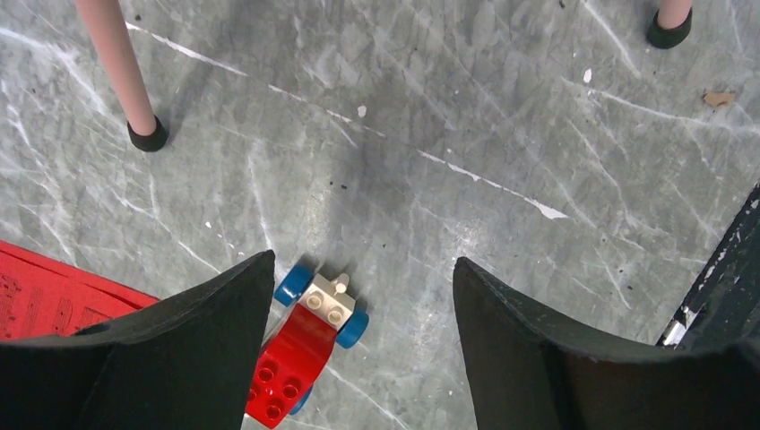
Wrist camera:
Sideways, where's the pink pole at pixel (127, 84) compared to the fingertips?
Maybe 12.4 cm left.
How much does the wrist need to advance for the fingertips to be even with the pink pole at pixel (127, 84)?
Close to 9.5 cm.
